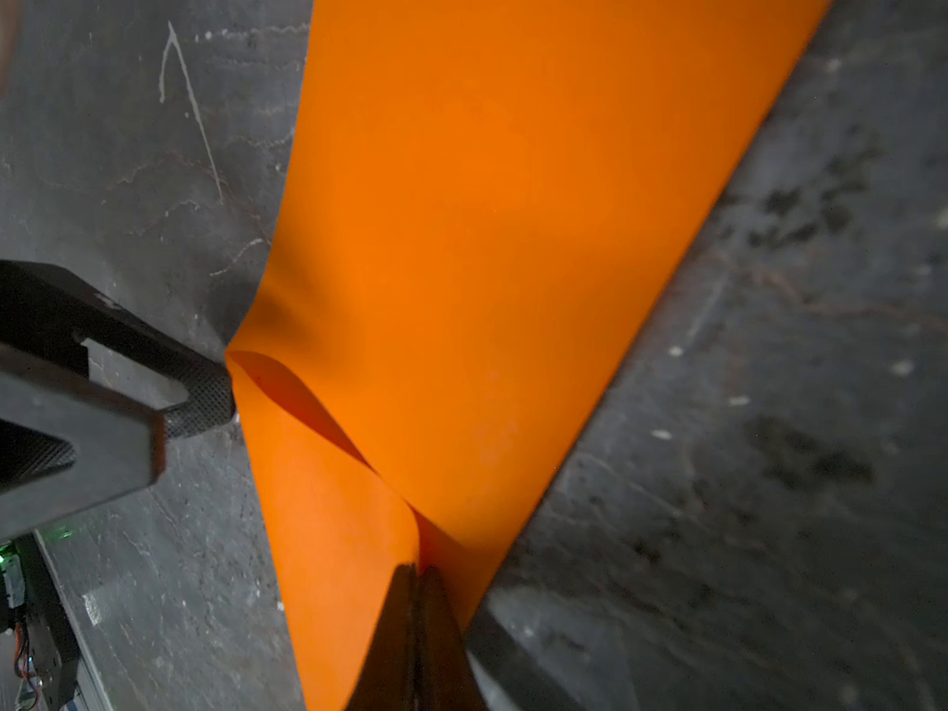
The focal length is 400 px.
If the pale forked scratch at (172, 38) were pushed farther away from the gripper in the camera view, which side of the gripper would it end up on, left or right?
Answer:
Left
If a plan requires the pale forked scratch to be right of the gripper in the camera view, is that requirement met?
Answer:
No
